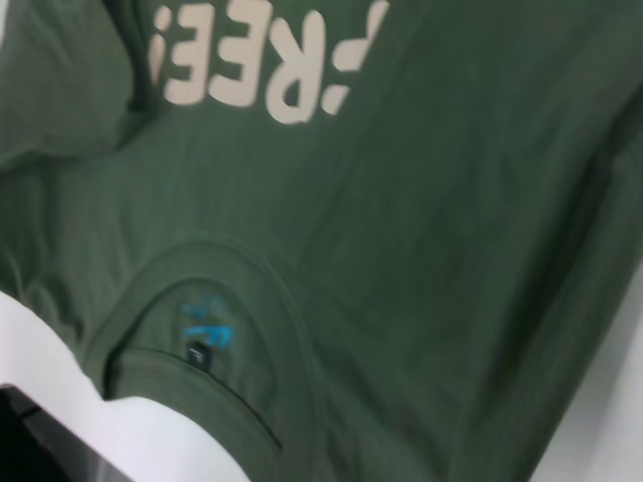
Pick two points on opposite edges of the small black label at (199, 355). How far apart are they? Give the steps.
Physical span ≈ 1.4 cm
Edges: (199, 342), (199, 369)
Span in pixels = 369 − 342 = 27 px
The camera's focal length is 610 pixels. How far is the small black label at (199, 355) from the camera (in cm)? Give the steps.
Depth = focal length × physical span ÷ span in pixels = 610 × 1.4 ÷ 27 = 31.6 cm
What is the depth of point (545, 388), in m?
0.217
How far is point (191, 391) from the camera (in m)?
0.331
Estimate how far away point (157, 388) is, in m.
0.350
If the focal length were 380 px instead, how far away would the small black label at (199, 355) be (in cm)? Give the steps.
Depth = focal length × physical span ÷ span in pixels = 380 × 1.4 ÷ 27 = 19.7 cm
